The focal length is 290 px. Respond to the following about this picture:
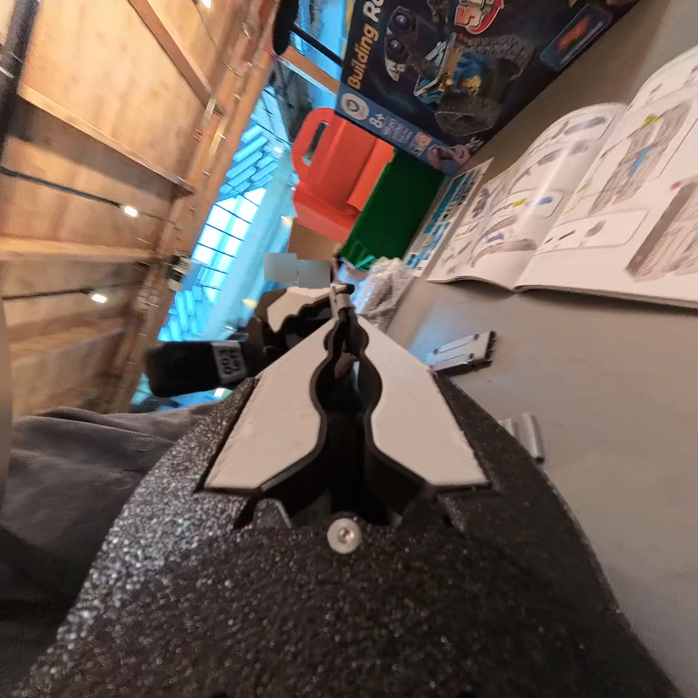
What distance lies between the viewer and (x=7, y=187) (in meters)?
2.543

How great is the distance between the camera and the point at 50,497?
27.6 cm

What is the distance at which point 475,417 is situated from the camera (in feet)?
0.262

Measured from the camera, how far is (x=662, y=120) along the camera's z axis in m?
0.143

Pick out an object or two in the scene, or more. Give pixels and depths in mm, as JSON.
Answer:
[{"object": "booklet", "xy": [585, 226], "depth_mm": 159}]

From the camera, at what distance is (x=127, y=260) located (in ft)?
13.154

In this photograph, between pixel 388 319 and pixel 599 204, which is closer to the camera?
pixel 599 204

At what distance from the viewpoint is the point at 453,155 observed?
464 millimetres

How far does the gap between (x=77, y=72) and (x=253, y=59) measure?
2.674 meters

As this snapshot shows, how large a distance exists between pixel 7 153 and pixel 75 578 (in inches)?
150.55

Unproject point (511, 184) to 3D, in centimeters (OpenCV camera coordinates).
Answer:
(13.5, -13.7, 24.3)

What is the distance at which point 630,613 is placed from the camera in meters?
0.088

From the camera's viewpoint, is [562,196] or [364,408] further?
[364,408]

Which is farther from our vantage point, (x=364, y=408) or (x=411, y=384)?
(x=364, y=408)

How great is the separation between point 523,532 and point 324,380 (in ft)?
0.217

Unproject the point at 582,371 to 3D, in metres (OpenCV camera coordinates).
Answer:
(0.109, 0.010, 0.136)

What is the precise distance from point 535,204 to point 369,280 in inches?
11.51

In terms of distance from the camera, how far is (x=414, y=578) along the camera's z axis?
1.82 inches
